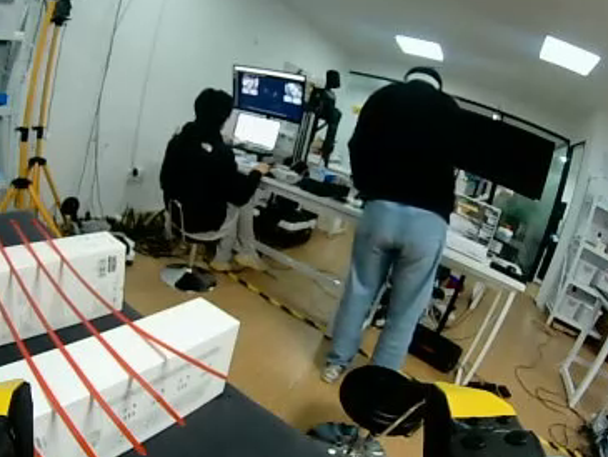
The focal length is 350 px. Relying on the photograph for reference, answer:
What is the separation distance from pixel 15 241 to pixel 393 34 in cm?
463.3

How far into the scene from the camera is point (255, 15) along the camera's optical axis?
346.2 centimetres

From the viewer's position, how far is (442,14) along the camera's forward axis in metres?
2.86

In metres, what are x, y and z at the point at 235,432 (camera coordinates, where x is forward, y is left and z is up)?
(0.335, 0.065, -0.224)

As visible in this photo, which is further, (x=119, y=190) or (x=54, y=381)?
(x=119, y=190)

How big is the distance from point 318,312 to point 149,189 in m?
1.94

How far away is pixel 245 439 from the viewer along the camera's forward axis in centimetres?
33.1

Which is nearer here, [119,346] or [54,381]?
[54,381]

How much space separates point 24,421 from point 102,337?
23.3cm

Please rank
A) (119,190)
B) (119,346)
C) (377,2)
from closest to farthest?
(119,346) → (119,190) → (377,2)

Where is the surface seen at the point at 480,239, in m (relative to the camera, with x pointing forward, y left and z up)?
(1.830, -1.019, -0.055)

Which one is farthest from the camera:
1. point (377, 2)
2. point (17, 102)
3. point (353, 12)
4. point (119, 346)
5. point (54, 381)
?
point (353, 12)

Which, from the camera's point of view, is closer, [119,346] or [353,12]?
[119,346]

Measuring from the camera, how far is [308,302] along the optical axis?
2.38 meters

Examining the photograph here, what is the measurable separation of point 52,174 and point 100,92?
73.7 centimetres

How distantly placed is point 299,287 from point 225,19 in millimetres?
2740

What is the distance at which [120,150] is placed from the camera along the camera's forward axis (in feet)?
8.50

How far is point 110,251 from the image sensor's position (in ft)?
1.39

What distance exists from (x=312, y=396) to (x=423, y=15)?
3.60 m

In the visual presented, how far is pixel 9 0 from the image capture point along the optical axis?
3.380 feet

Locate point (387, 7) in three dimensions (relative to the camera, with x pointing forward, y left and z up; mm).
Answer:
(3193, -1021, 2340)

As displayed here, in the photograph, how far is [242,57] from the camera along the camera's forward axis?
353.5 cm

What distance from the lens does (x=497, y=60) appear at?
3.43m
